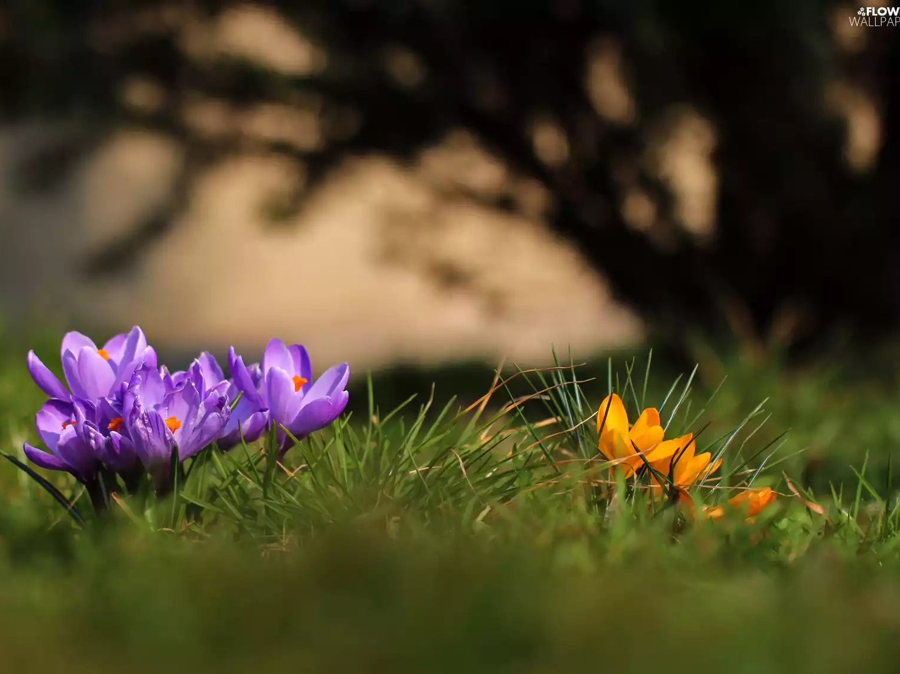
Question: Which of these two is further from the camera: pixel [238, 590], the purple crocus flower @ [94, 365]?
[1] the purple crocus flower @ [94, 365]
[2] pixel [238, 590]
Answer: [1]

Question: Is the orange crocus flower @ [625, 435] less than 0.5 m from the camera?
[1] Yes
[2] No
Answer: [2]

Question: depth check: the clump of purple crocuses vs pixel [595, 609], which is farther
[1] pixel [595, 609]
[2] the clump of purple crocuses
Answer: [2]

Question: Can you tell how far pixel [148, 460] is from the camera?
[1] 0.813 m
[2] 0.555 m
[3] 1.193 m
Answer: [1]

